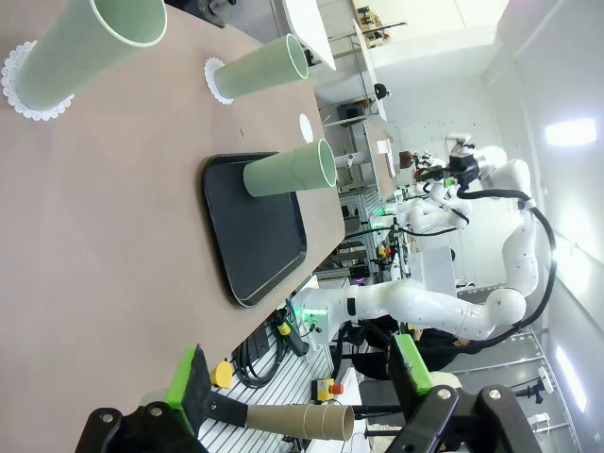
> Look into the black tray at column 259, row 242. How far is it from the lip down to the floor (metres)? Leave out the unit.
0.01
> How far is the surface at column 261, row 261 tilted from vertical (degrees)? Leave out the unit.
89
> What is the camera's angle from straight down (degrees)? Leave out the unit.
68
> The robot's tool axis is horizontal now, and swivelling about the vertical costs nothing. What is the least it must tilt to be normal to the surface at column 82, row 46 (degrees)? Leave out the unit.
4
